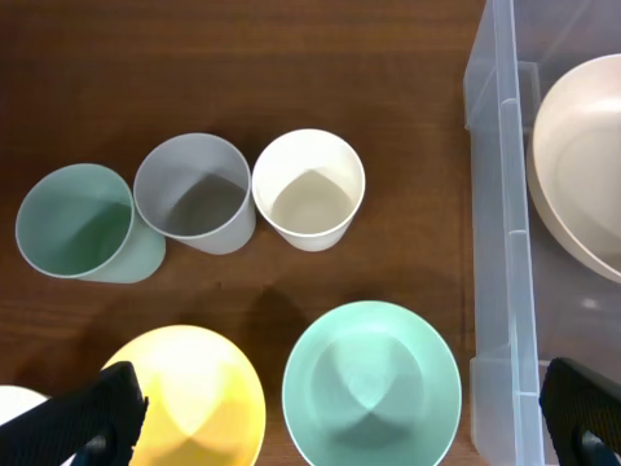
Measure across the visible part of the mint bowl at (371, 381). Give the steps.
Physical size: about 12.3 cm
Opposite edges: (282, 383), (459, 383)
Apparent size = 459 - 282 = 177 px
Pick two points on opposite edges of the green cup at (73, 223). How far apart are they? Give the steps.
Physical size: about 8.0 cm
Opposite edges: (16, 223), (145, 223)
Apparent size = 145 - 16 = 129 px
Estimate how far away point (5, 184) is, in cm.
36.8
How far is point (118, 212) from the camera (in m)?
0.334
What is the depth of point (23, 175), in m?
0.371
